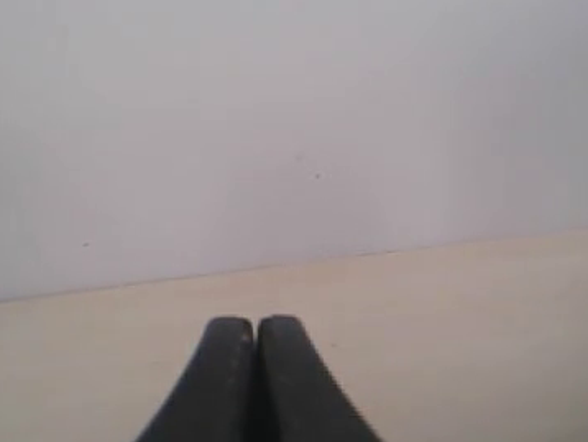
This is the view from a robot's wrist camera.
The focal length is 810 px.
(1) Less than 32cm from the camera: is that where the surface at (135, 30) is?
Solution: no
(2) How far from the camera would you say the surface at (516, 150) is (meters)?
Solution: The camera is 0.708m from the surface at (516, 150).
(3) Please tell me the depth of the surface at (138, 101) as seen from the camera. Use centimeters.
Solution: Looks like 64.6cm.
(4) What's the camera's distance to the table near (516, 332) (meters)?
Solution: Somewhere near 0.593m.
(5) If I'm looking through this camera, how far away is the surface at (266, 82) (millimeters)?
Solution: Its depth is about 653mm.
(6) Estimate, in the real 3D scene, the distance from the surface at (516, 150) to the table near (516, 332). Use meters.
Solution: About 0.184m apart.
